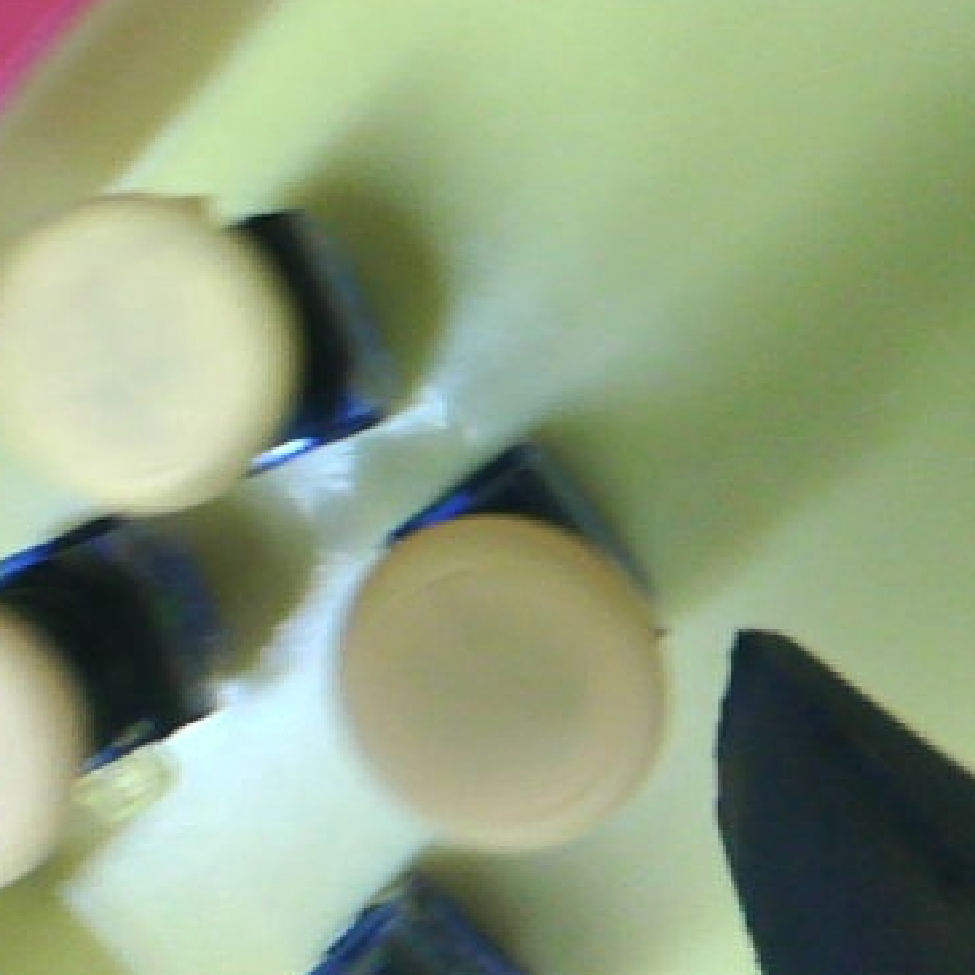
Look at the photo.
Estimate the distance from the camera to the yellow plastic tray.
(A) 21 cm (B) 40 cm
A
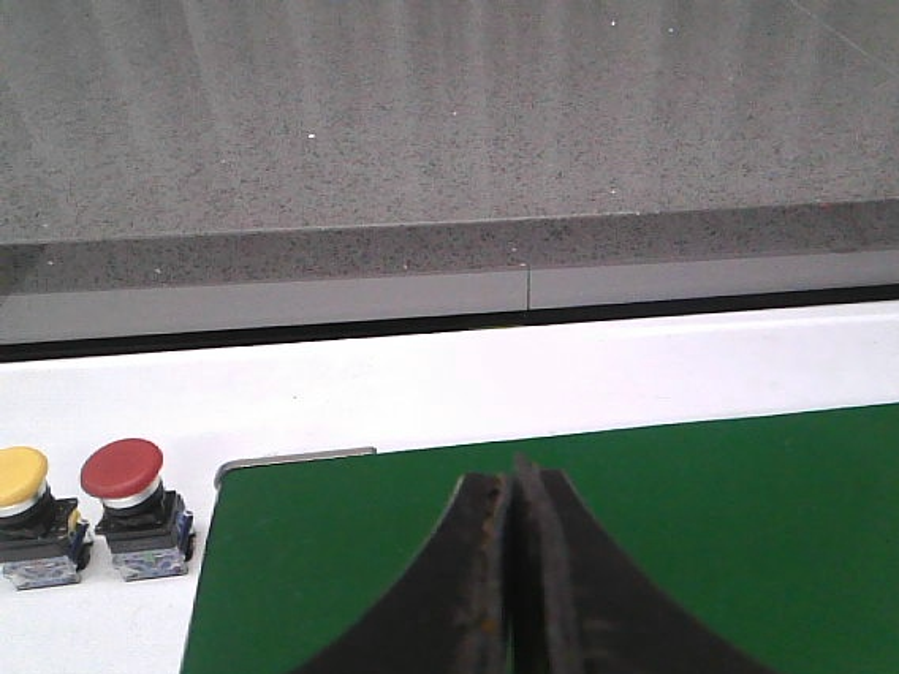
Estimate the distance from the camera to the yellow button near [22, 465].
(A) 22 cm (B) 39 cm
B
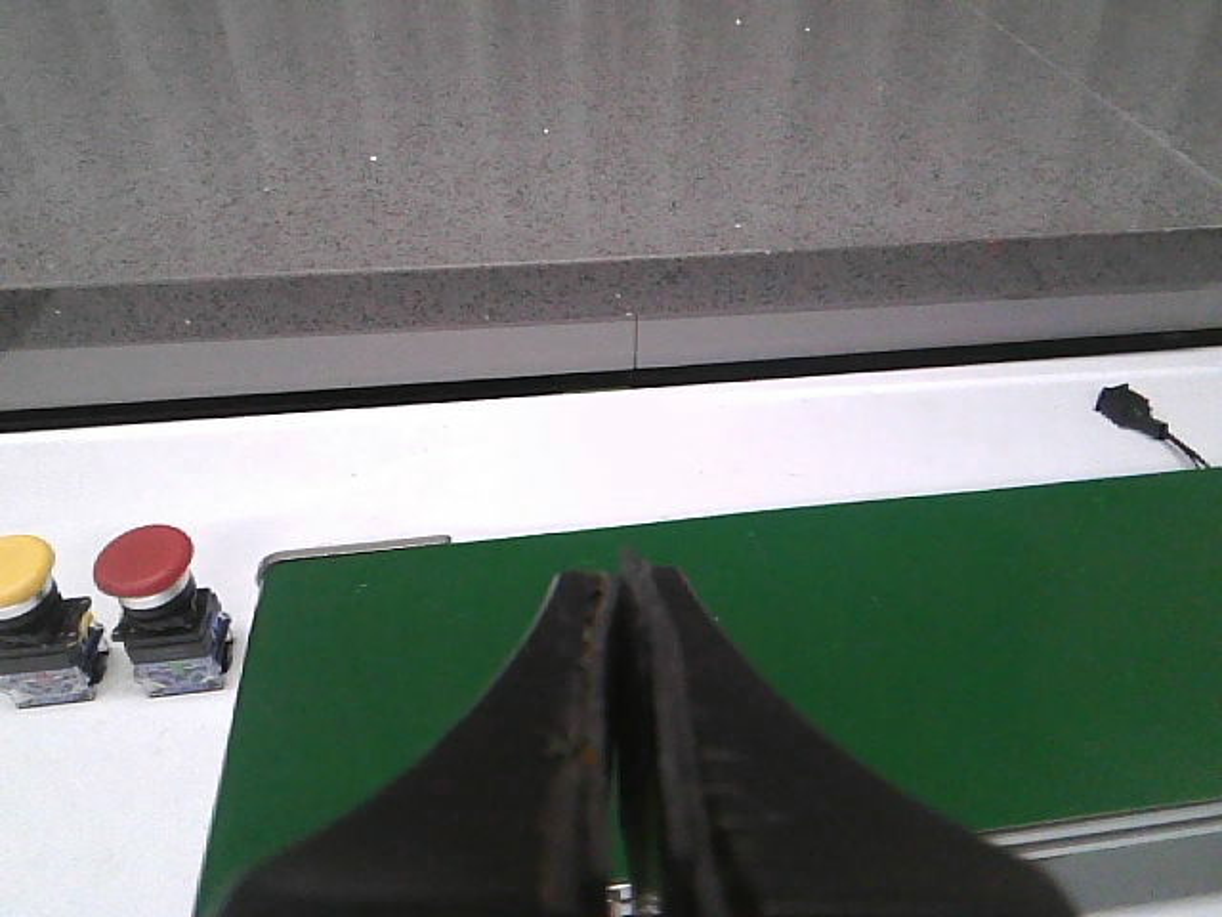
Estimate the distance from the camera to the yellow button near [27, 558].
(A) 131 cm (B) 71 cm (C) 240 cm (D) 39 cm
D
